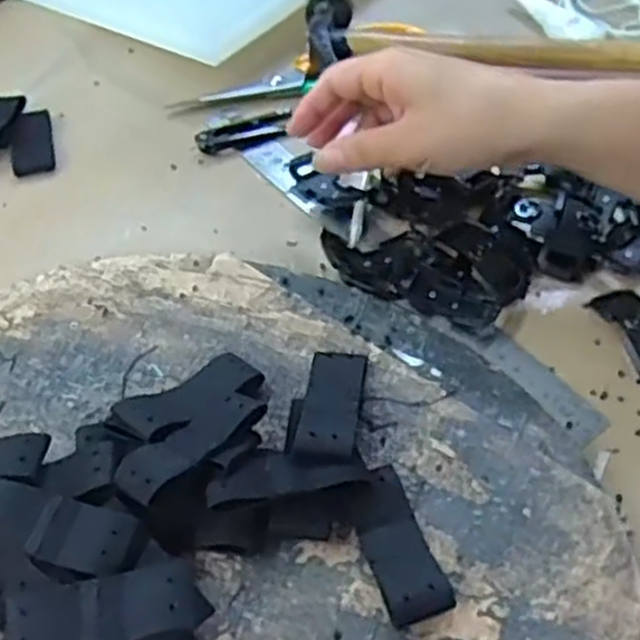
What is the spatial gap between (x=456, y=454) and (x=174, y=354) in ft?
0.47

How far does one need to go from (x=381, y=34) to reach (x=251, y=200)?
0.545ft

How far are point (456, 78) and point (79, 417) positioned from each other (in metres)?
0.24

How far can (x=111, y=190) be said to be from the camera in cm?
50.7

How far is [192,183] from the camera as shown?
20.14 inches

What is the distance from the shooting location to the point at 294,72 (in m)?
0.57

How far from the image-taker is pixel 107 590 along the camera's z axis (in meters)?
0.30

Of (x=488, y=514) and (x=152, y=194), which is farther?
(x=152, y=194)

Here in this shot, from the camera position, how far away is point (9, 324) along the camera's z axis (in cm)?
42.0

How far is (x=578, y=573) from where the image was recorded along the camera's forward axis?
0.32 m

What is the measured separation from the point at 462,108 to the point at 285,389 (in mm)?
160

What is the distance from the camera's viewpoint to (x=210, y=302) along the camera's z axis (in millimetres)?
423

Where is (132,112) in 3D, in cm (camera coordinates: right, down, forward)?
(-12.8, -14.2, 56.2)

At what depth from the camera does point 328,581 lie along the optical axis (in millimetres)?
324

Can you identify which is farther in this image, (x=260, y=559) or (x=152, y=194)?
(x=152, y=194)

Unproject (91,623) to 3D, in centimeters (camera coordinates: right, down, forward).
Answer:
(-8.0, 10.6, 29.2)

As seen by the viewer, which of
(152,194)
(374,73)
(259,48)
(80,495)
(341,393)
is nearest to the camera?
(80,495)

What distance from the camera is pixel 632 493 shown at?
0.36 meters

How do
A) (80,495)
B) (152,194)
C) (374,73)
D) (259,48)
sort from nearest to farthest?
(80,495)
(374,73)
(152,194)
(259,48)

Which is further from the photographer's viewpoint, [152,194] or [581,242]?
[152,194]

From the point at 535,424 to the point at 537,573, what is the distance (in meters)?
0.07

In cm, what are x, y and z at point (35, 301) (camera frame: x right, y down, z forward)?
(-14.8, -1.0, 43.0)

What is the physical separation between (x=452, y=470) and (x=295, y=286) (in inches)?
5.19
